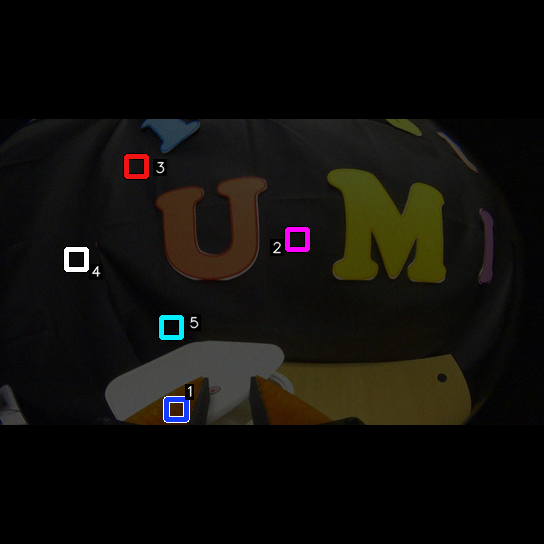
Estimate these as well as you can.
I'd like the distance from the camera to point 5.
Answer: 531 mm
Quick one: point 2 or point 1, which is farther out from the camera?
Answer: point 2
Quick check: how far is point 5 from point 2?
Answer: 469 mm
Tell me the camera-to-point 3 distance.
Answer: 435 mm
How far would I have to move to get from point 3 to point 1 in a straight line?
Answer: 704 mm
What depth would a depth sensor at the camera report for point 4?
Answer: 405 mm
